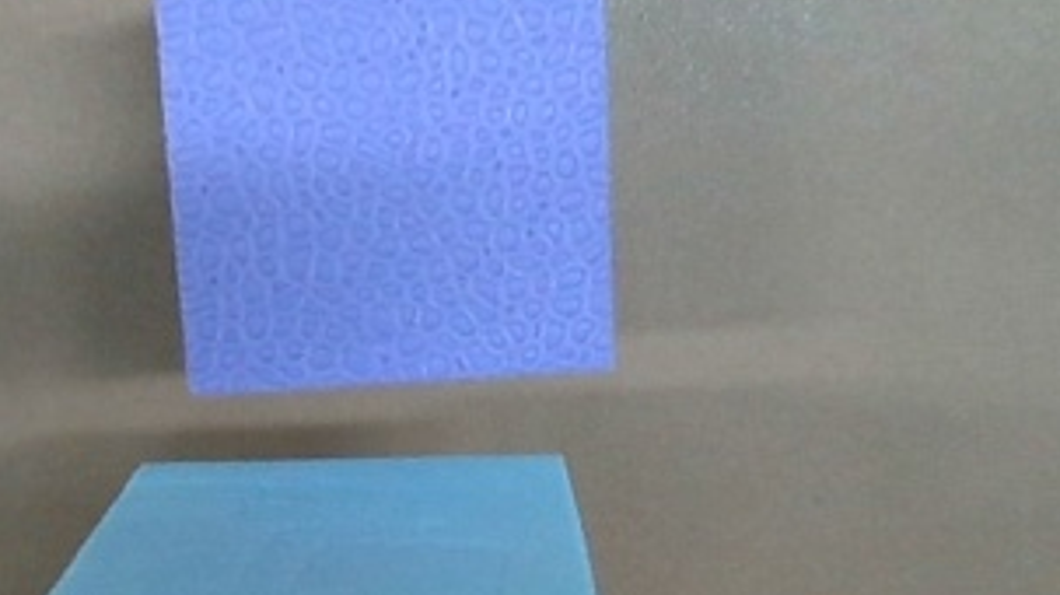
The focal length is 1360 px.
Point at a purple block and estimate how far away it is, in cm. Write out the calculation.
Position in the image: (386, 113)
Opposite edges: (173, 177), (606, 153)
Size in pixels = sqrt((606 - 173)**2 + (177 - 153)**2) = 434 px
True size ~ 5.8 cm
Depth = focal length * true size / size in pixels = 1360 * 5.8 / 434 = 18.2 cm
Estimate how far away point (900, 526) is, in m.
0.257
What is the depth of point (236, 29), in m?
0.178
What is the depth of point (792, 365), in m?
0.249
